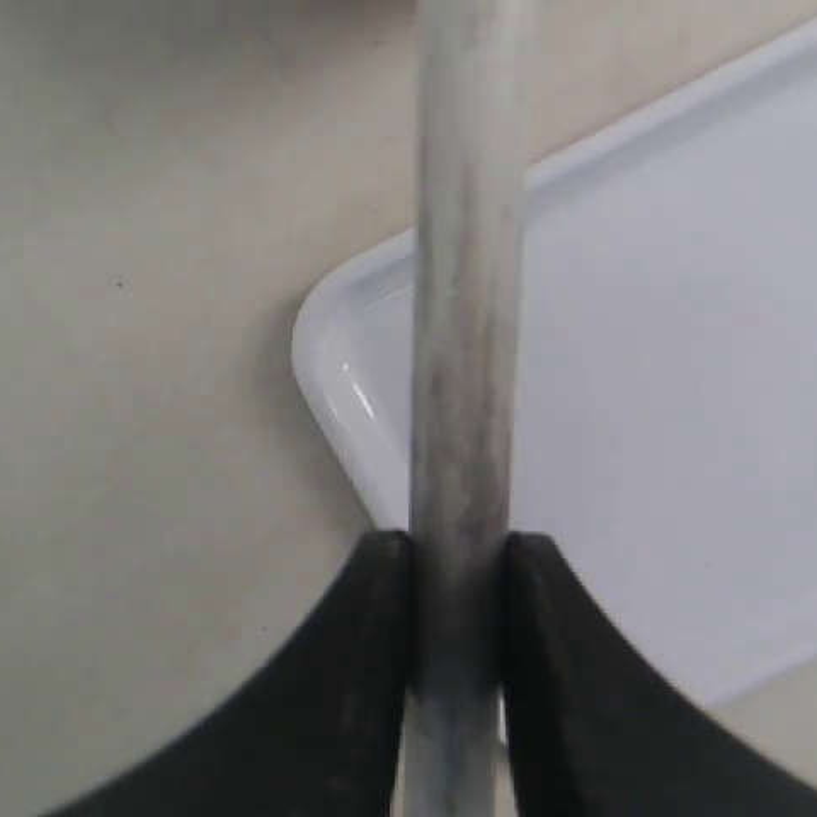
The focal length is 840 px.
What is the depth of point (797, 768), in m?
0.311
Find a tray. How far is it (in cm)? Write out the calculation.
Pixel: (759, 412)
Edge pixels: (758, 51), (758, 683)
Apparent span = 683 - 51 = 632 px
Real span: about 21.3 cm
Depth = focal length * real span / apparent span = 840 * 21.3 / 632 = 28.3 cm
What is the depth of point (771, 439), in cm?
28.5
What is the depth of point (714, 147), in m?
0.267
